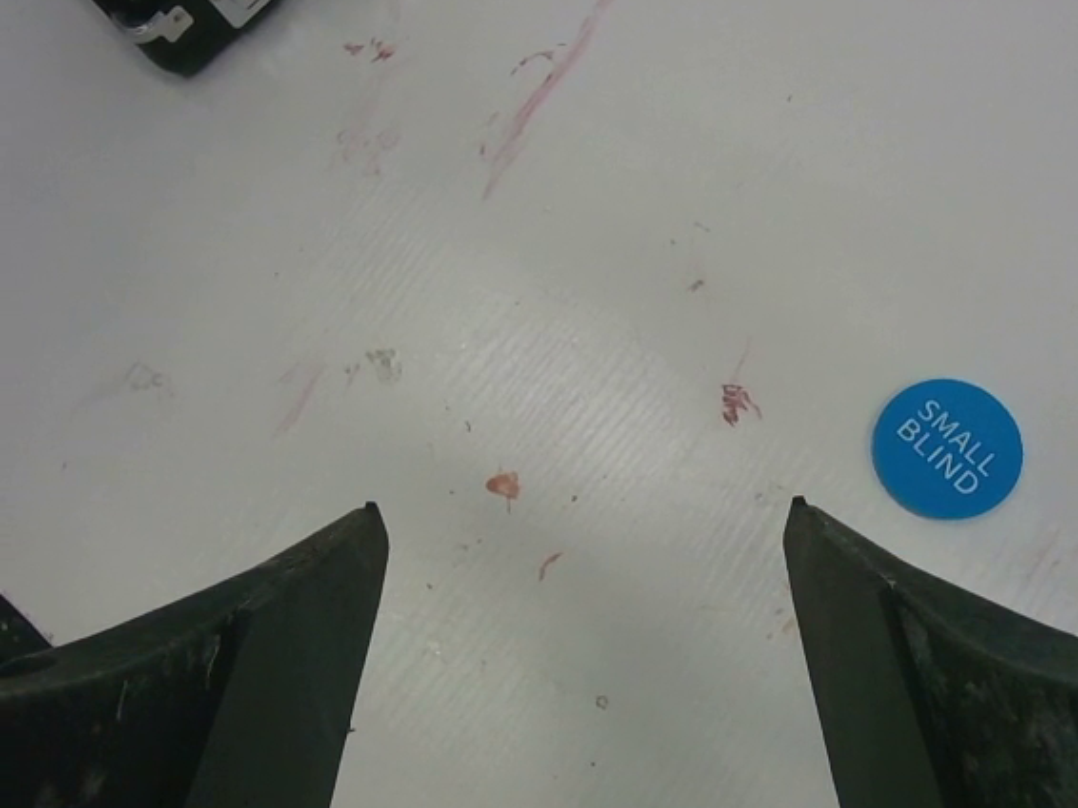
### 2.1 cm wide hole, the blue disc pass or not
no

